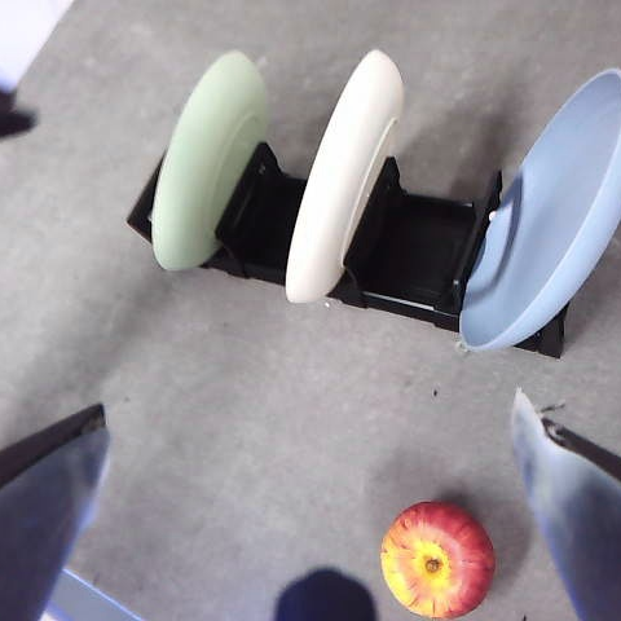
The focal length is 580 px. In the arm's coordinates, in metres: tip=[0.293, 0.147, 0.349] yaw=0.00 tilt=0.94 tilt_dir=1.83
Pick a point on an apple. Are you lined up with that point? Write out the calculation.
Apple: pixel (437, 550)
Spot straight below the gripper: (455, 563)
Gap right in the picture ≈ -0.010 m
Gap up in the picture ≈ 0.007 m
Picture right, in the arm's axes = (cos(yaw), sin(yaw)) = (cos(0.00), sin(0.00)) = (1.000, 0.000)
Picture up, in the arm's axes = (-sin(yaw), cos(yaw)) = (0.000, 1.000)
Move = gap right × picture right + gap up × picture up = -0.010 × (1.000, 0.000) + 0.007 × (0.000, 1.000) = (-0.010, 0.007) m
New position = tip + move = (0.293, 0.147) + (-0.010, 0.007) = (0.283, 0.154) m
Distance to move = √((-0.010)² + 0.007²) = 0.012 m
Lined up (within 0.02 m)? 0.012 < 0.02, so yes
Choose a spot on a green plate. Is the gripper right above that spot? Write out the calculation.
Green plate: pixel (221, 126)
Spot straight below the gripper: (455, 563)
Gap right in the picture ≈ -0.135 m
Gap up in the picture ≈ 0.308 m
Picture right, in the arm's axes = (cos(yaw), sin(yaw)) = (cos(0.00), sin(0.00)) = (1.000, 0.000)
Picture up, in the arm's axes = (-sin(yaw), cos(yaw)) = (0.000, 1.000)
Move = gap right × picture right + gap up × picture up = -0.135 × (1.000, 0.000) + 0.308 × (0.000, 1.000) = (-0.135, 0.308) m
New position = tip + move = (0.293, 0.147) + (-0.135, 0.308) = (0.158, 0.455) m
Distance to move = √((-0.135)² + 0.308²) = 0.336 m
Lined up (within 0.02 m)? 0.336 ≥ 0.02, so no
